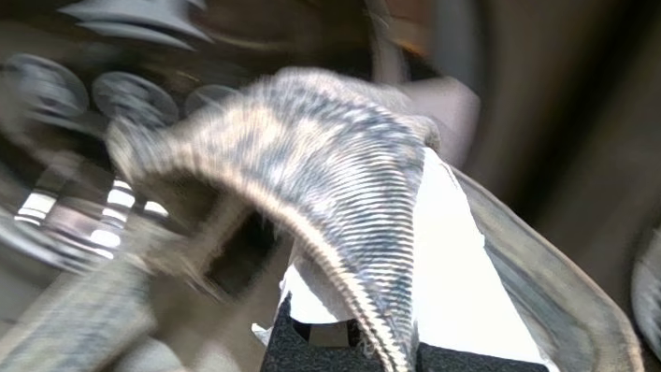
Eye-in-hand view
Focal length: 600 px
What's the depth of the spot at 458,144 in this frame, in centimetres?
47.9 centimeters

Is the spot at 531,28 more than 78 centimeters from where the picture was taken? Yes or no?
No

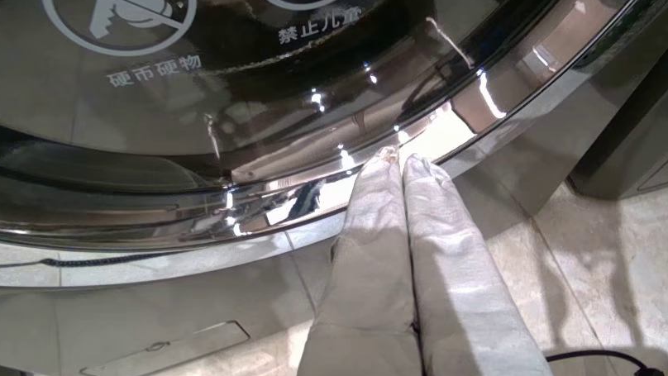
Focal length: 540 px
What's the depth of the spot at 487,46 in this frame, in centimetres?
33.5 centimeters

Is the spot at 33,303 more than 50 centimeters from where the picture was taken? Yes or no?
No

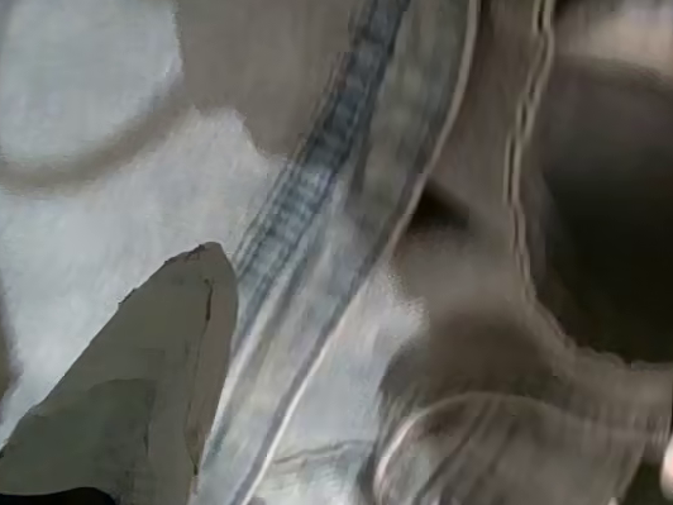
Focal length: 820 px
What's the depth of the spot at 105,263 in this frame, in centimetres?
19.9 centimeters

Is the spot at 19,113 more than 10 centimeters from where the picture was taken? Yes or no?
Yes

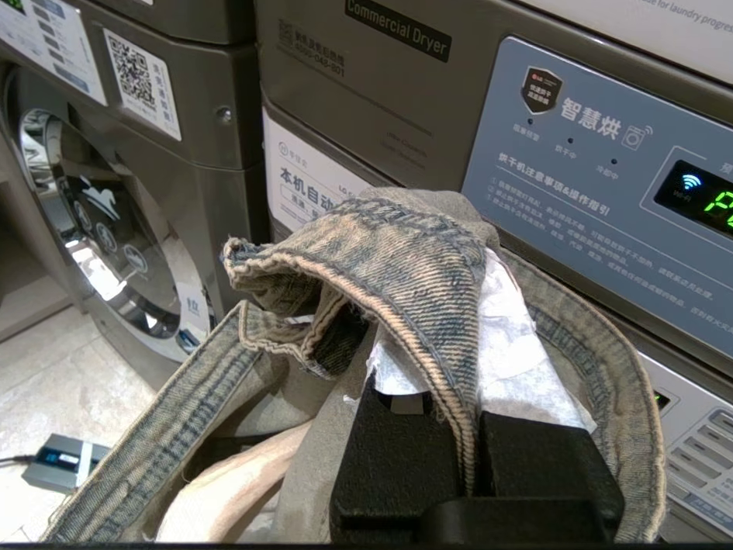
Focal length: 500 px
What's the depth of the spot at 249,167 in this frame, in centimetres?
54.8 centimeters

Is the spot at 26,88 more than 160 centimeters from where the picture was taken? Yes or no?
No

